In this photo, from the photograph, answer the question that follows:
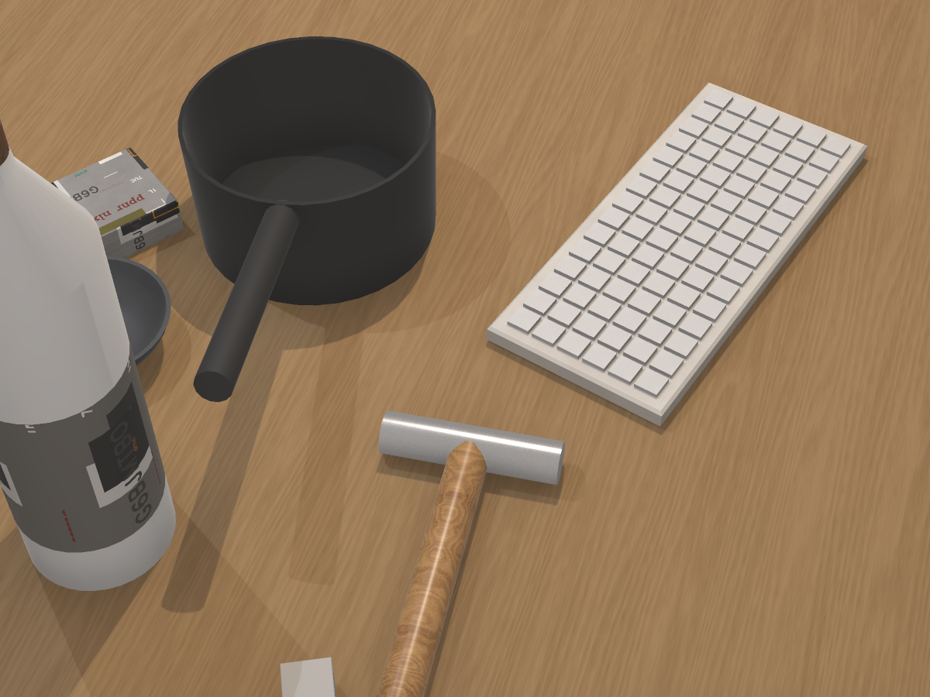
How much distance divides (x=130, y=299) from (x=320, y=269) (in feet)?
0.428

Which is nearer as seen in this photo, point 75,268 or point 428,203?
point 75,268

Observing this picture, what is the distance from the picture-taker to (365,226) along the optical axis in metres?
0.977

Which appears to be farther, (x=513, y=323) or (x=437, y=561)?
(x=513, y=323)

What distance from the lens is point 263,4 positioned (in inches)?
48.86

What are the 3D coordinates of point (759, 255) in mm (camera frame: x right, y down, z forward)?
(198, -62, 1023)

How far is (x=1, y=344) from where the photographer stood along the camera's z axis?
71.3cm

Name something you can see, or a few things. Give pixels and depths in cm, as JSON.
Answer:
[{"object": "pot", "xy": [302, 152], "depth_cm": 111.6}, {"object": "keyboard", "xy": [677, 252], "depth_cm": 102.6}]

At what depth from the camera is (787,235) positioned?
3.410 feet

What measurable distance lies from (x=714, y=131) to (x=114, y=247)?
435 millimetres

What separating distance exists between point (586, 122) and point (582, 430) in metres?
0.293

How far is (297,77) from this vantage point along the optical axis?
3.542 feet

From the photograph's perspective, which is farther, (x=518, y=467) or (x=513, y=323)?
(x=513, y=323)

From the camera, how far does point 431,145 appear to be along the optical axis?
995mm

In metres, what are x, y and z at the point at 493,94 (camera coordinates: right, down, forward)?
(0.022, -0.195, 1.163)

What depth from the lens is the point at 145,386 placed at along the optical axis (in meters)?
0.976

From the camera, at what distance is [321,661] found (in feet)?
2.667

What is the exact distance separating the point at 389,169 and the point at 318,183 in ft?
0.173
